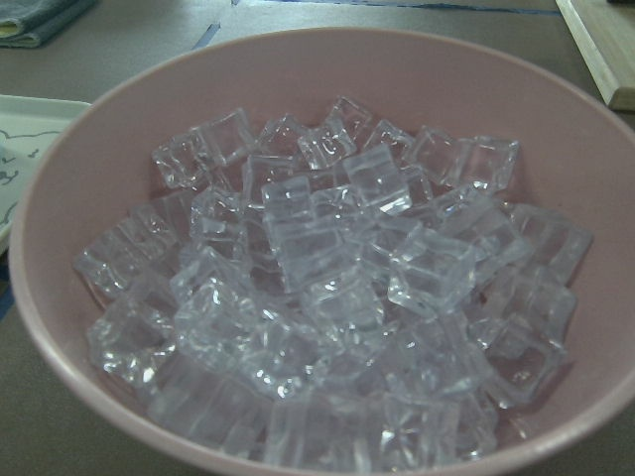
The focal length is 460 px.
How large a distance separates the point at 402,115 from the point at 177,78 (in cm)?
10.6

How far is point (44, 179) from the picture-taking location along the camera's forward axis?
14.6 cm

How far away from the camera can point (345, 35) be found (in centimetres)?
21.5

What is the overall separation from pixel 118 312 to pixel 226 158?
97mm

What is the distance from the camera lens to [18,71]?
39.5 cm

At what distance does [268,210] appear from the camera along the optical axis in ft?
0.616

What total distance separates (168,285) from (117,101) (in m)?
0.078

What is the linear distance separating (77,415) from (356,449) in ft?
0.447

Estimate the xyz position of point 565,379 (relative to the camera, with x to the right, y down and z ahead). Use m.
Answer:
(0.076, 0.043, 0.142)

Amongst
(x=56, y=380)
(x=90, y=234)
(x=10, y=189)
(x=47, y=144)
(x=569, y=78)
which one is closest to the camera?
(x=90, y=234)

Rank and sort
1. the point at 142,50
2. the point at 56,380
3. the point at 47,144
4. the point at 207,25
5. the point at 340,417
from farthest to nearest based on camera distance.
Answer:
the point at 207,25
the point at 142,50
the point at 47,144
the point at 56,380
the point at 340,417

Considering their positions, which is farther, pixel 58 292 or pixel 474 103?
pixel 474 103

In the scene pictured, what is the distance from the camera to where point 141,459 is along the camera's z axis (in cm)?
17.8

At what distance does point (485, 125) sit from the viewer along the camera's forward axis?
20.8 centimetres

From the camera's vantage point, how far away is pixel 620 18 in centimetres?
41.2

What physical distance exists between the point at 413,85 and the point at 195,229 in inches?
4.78

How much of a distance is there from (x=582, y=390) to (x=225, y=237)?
0.128 metres

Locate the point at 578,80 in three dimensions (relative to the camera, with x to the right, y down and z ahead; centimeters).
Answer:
(21.1, -12.9, 37.2)

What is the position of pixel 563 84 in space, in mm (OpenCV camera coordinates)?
(95, -61, 178)

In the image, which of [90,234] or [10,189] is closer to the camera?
[90,234]

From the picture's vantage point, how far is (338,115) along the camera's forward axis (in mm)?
232

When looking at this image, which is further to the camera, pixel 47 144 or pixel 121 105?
pixel 47 144

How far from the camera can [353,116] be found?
231 millimetres
